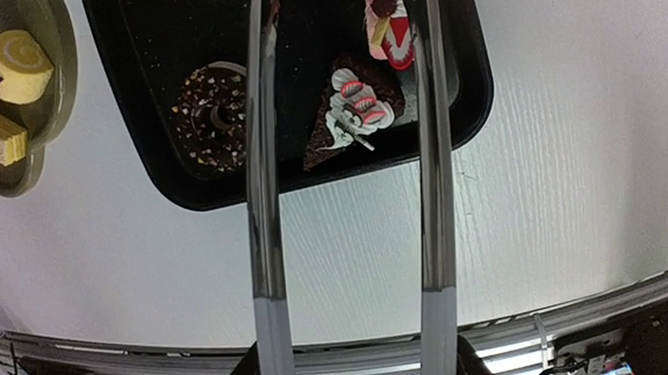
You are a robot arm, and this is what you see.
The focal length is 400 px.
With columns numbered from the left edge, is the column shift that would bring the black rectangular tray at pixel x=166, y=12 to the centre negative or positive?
positive

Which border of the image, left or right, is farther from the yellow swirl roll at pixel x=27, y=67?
right

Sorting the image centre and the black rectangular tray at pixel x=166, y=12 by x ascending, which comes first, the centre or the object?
the object

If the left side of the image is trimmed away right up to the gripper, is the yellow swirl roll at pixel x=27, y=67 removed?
yes

